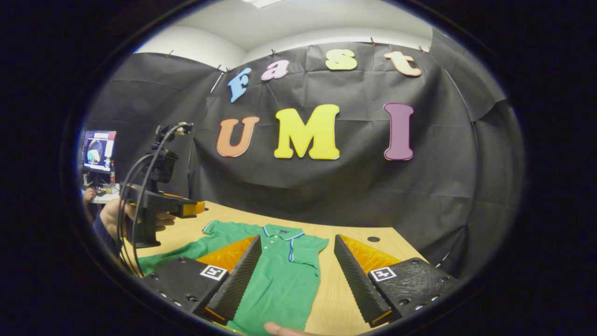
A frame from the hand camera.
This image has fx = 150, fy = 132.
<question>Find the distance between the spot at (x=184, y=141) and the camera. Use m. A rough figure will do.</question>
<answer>0.84 m</answer>
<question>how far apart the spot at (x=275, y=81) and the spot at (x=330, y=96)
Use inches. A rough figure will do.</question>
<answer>17 in</answer>
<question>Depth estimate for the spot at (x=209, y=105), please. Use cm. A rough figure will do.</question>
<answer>98 cm</answer>
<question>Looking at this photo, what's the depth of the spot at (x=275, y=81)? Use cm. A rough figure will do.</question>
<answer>83 cm</answer>
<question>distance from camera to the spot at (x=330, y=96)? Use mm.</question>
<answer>689 mm</answer>
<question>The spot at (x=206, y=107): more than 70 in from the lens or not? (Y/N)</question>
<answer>N</answer>
